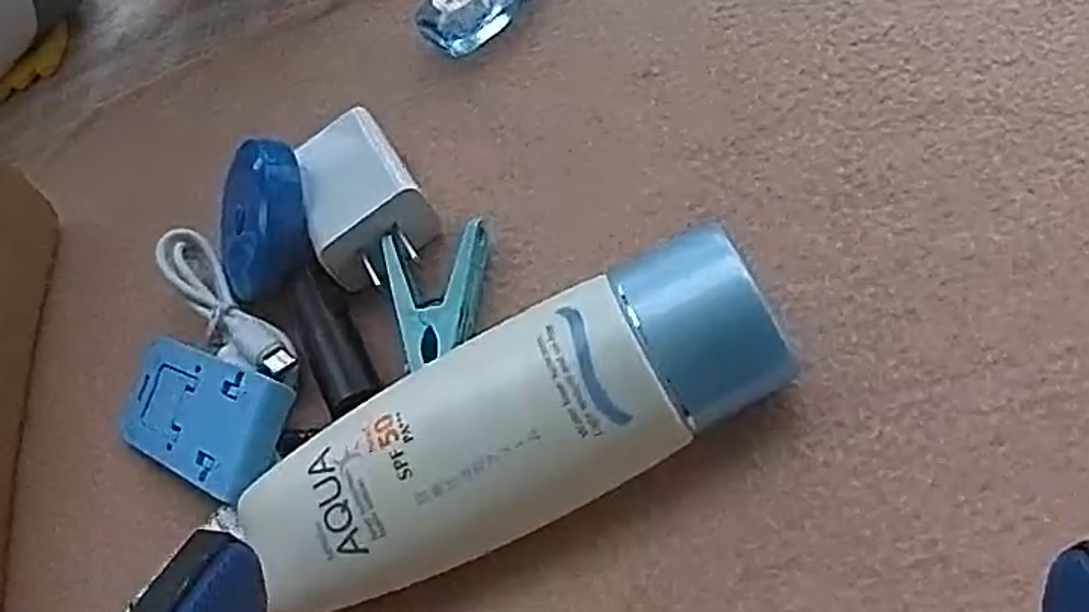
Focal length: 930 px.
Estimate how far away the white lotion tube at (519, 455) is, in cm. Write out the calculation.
Actual span ~ 4.6 cm
Edge pixels: (460, 345), (553, 519)
Span in the image = sqrt((553 - 460)**2 + (519 - 345)**2) = 197 px
Depth = focal length * actual span / span in the image = 930 * 4.6 / 197 = 21.7 cm
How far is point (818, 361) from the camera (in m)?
0.221
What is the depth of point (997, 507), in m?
0.192
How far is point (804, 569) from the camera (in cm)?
19.7
